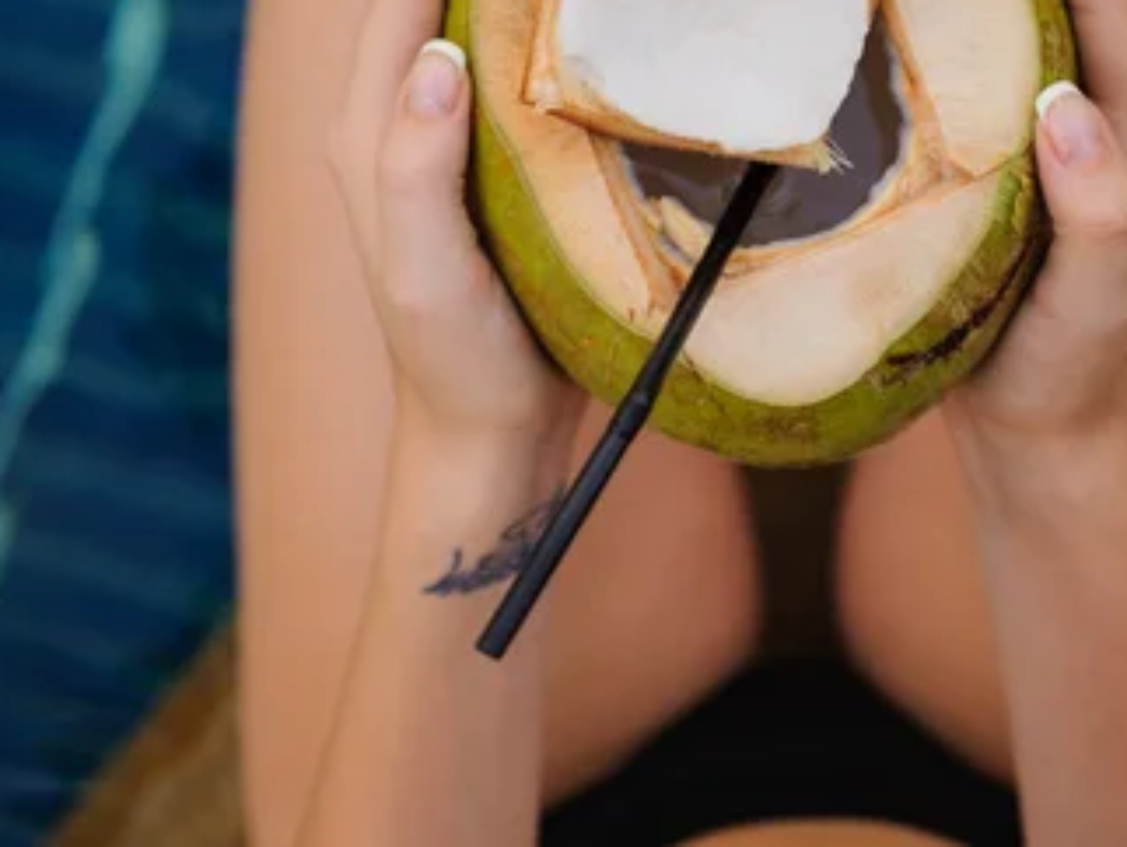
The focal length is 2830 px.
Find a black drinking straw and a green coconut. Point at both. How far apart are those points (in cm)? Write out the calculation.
Black drinking straw: pixel (624, 418), depth ≈ 66.7 cm
Green coconut: pixel (817, 288), depth ≈ 70.7 cm
Difference across the image ≈ 5.4 cm
Depth difference = 70.7 − 66.7 = 4.0 cm
Straight-line distance = √(difference across the image² + depth difference²) = √(5.4² + 4.0²) = 6.7 cm
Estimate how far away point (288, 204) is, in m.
0.906
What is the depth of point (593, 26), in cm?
67.4
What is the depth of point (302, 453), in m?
0.886
